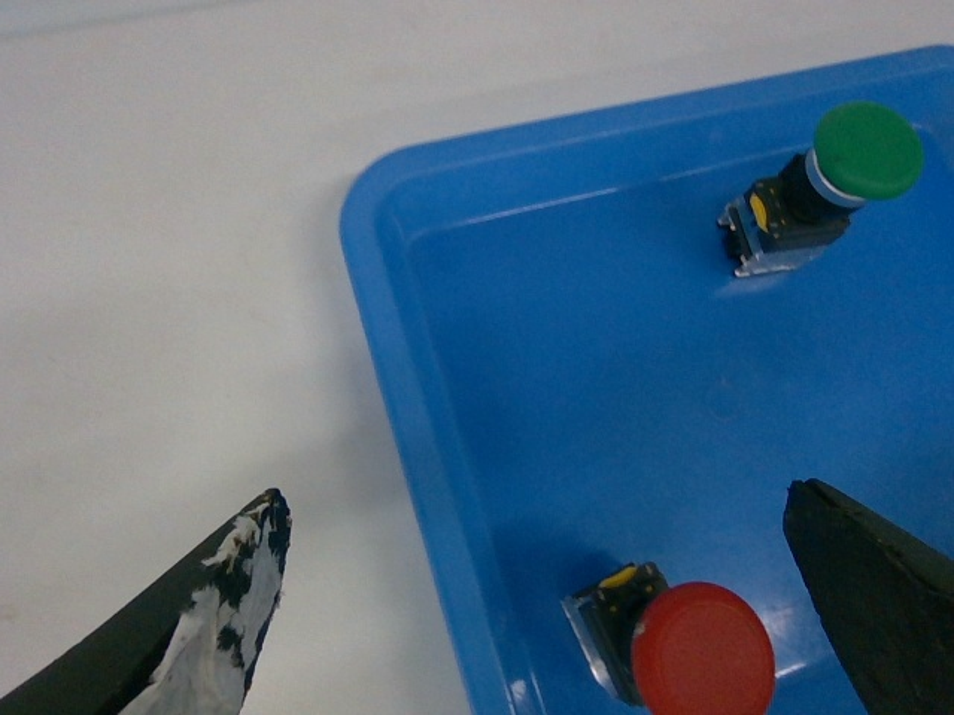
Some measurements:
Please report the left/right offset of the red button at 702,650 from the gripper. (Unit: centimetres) right: 4.6
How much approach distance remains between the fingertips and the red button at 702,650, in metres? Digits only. 0.022
